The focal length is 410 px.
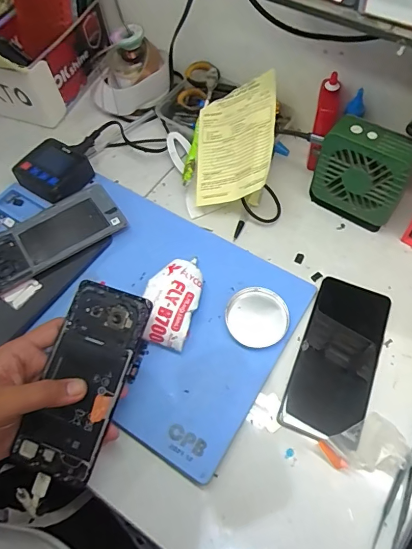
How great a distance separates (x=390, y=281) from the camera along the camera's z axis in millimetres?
442

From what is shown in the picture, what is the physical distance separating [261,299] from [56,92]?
40.7 cm

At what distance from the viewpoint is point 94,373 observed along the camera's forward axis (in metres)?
0.366

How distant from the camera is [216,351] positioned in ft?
1.340

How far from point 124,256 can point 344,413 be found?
28.1 centimetres

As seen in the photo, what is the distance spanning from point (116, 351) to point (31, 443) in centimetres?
10.5

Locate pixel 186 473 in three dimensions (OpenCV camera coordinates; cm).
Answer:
(-1.6, 17.1, 36.1)

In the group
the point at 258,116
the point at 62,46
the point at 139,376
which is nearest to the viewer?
the point at 139,376

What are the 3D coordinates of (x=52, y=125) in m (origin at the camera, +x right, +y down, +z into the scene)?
(-0.219, -0.215, 0.587)

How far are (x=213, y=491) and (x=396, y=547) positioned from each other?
0.504ft

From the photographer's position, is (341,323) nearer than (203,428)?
No

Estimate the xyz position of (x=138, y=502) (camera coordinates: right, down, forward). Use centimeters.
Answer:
(-5.8, 19.7, 36.6)

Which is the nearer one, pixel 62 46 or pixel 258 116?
pixel 258 116

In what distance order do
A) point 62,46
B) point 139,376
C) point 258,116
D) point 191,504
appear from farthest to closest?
point 62,46
point 258,116
point 139,376
point 191,504

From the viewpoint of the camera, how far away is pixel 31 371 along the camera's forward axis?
14.67 inches

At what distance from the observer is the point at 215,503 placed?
36.0cm

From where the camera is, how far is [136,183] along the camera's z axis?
20.62 inches

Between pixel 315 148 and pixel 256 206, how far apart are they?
9.7 cm

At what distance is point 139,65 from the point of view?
1.776 feet

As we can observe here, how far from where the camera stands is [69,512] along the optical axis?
1.354 ft

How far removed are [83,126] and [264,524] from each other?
1.727 ft

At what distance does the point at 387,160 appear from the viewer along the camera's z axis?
1.271ft
